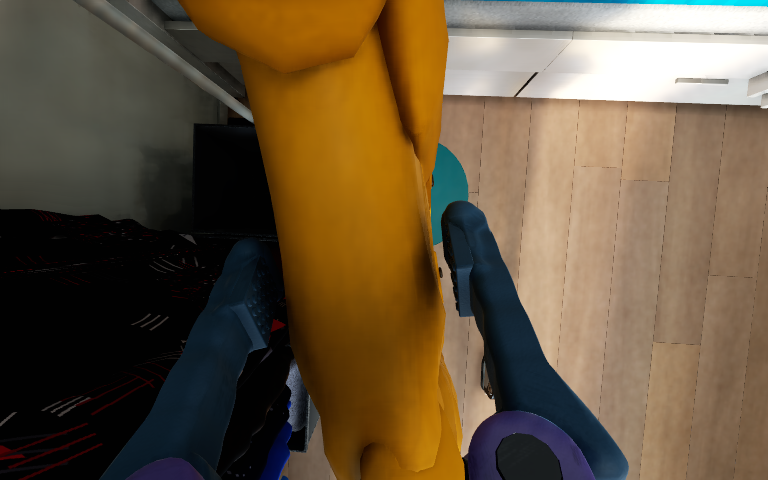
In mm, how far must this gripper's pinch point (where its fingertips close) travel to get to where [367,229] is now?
36

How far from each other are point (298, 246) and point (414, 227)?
40 millimetres

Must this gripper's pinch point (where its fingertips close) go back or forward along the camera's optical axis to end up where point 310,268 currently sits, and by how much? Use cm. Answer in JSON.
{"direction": "back", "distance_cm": 3.3}

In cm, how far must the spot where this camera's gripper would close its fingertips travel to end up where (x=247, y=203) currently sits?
117.5

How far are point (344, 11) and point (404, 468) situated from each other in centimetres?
14.2

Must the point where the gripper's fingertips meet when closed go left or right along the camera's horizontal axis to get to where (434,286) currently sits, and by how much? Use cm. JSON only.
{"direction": "right", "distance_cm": 3.0}

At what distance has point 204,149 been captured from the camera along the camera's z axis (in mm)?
914

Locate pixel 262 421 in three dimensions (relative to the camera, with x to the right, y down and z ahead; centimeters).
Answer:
(-17.5, 26.2, 45.8)

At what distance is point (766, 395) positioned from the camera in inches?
51.62

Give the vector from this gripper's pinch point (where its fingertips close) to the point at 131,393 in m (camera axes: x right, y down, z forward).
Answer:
(-0.220, 0.136, 0.155)

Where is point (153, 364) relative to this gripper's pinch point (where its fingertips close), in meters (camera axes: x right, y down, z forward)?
(-0.236, 0.129, 0.205)

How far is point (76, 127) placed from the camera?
2.458 feet

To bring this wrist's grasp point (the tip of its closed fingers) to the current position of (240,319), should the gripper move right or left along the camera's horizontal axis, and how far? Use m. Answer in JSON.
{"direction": "left", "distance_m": 0.036}

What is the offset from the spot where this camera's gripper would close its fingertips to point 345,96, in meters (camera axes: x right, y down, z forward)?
(0.000, -0.046, -0.043)

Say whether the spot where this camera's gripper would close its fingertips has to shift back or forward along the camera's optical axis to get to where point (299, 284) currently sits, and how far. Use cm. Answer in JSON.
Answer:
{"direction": "back", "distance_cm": 3.1}

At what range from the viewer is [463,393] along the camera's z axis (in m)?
1.373

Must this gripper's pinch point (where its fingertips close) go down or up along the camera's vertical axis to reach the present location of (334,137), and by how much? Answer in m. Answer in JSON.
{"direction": "up", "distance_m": 0.035}

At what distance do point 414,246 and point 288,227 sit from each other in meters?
0.043

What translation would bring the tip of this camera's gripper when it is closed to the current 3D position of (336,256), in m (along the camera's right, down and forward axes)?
(-0.004, 0.001, -0.034)

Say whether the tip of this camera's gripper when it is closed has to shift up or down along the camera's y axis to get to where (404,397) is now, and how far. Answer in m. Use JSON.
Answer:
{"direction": "down", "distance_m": 0.050}
